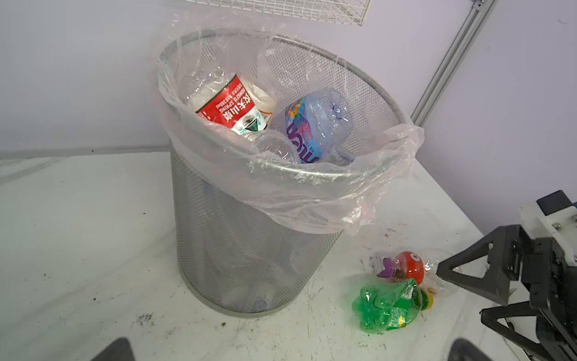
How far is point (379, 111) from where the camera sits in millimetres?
377

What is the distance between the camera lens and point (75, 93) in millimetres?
519

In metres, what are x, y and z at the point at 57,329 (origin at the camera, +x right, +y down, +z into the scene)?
(-0.271, 0.163, 0.369)

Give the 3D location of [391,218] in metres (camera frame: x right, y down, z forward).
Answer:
(0.221, 0.075, 0.657)

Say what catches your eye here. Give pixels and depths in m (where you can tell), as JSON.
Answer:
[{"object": "bin", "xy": [243, 253], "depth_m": 0.339}, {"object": "clear bottle", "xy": [404, 266]}]

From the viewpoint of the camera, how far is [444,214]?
2.346 feet

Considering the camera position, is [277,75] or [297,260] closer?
[297,260]

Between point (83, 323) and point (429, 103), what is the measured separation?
87.3 centimetres

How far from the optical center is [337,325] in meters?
0.461

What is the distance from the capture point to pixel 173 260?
466 mm

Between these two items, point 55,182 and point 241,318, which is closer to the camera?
point 241,318

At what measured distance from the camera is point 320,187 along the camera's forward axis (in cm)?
23.6

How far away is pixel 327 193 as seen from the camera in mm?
240

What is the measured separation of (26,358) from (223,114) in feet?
1.078

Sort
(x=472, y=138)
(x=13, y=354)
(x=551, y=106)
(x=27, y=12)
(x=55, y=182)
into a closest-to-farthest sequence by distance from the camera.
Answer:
(x=13, y=354)
(x=27, y=12)
(x=55, y=182)
(x=551, y=106)
(x=472, y=138)

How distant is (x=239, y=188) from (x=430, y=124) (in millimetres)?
781

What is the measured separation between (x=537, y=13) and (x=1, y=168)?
3.345 ft

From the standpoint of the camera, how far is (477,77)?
744mm
